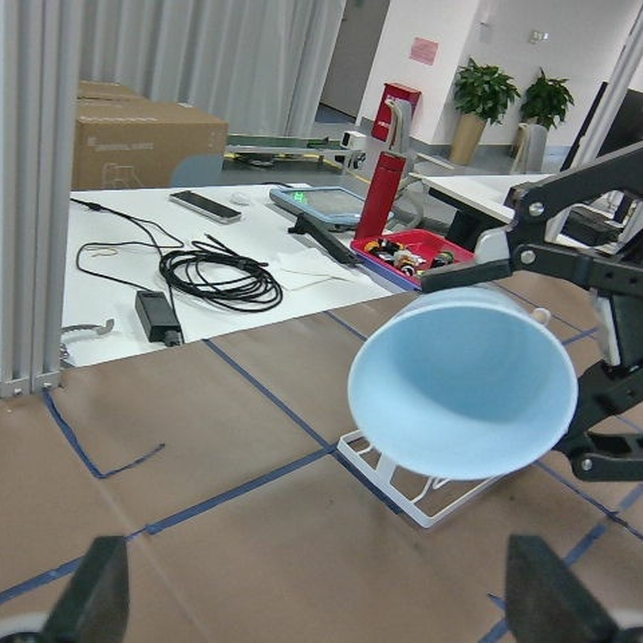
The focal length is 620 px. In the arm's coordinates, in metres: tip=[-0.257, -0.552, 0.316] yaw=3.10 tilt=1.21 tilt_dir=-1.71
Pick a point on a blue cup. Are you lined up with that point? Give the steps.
Blue cup: pixel (464, 387)
Going straight down, the gripper lands: below the image
Gap right in the image ≈ 0.094 m
Gap up in the image ≈ 0.151 m
Image right, in the arm's axes = (cos(yaw), sin(yaw)) = (cos(3.10), sin(3.10)) = (-0.999, 0.042)
Image up, in the arm's axes = (-sin(yaw), cos(yaw)) = (-0.042, -0.999)
Move = gap right × image right + gap up × image up = 0.094 × (-0.999, 0.042) + 0.151 × (-0.042, -0.999) = (-0.100, -0.147) m
New position = tip + move = (-0.257, -0.552) + (-0.100, -0.147) = (-0.357, -0.699) m
Length of the move = √((-0.100)² + (-0.147)²) = 0.178 m
Lined up (within 0.02 m)? 0.178 ≥ 0.02, so no
